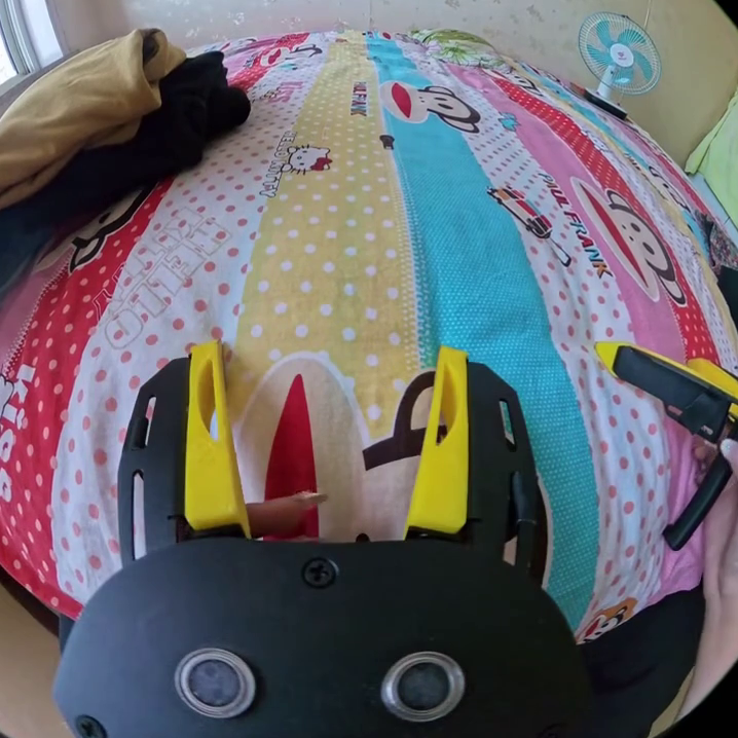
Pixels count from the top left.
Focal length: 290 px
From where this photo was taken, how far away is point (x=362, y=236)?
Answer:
19.4 cm
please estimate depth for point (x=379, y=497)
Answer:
12.9 cm
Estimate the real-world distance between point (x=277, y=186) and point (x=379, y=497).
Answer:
24.7 cm
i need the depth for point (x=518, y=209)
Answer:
24.5 cm
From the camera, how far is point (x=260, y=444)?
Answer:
13.2 cm
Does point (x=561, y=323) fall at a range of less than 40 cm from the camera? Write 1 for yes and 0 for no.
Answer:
1
